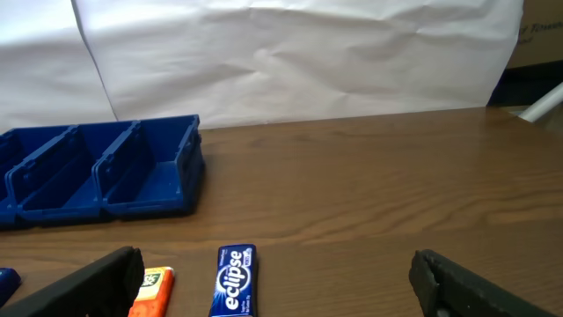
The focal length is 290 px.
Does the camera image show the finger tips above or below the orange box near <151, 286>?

above

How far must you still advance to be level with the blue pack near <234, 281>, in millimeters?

approximately 98 millimeters

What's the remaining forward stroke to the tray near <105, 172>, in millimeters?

approximately 226 millimeters

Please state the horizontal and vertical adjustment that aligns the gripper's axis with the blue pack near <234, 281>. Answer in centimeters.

left by 4.2 centimeters, down by 13.8 centimeters

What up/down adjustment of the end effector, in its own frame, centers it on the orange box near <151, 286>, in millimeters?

down by 152 millimeters

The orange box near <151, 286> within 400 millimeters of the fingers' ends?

yes

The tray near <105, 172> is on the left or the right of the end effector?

left

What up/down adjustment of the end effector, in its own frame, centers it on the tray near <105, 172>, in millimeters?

down by 105 millimeters

